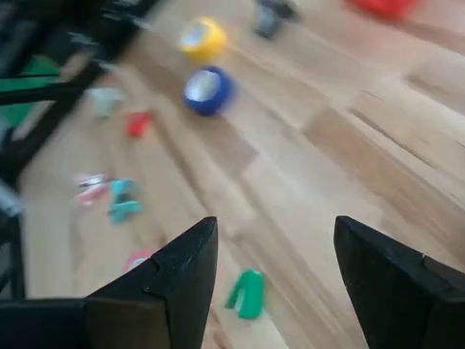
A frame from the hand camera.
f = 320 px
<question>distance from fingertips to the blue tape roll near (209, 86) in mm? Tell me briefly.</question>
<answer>Something like 309 millimeters.</answer>
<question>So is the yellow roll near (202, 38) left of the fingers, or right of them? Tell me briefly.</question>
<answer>My answer: left.</answer>
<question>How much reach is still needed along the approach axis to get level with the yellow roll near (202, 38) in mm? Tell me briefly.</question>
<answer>378 millimeters.</answer>
